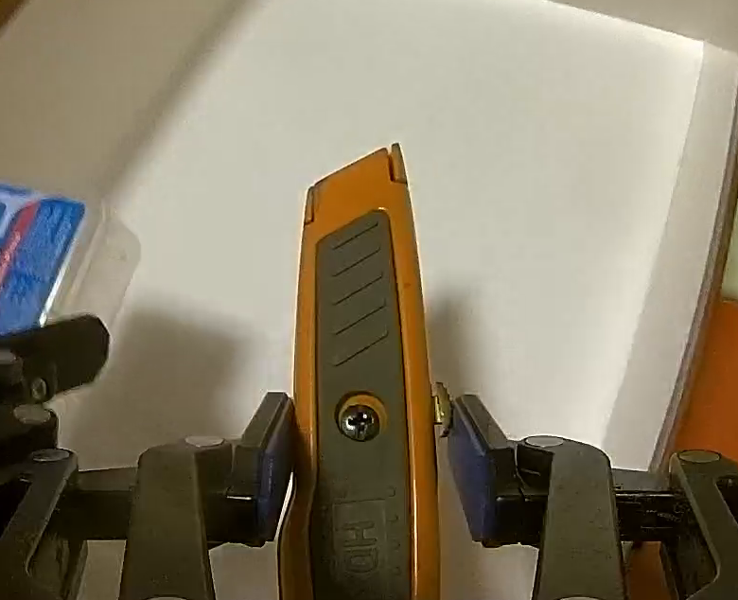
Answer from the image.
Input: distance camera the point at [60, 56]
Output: 10.0 inches
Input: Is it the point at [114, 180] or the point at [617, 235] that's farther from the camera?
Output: the point at [114, 180]
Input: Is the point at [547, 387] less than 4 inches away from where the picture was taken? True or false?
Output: false
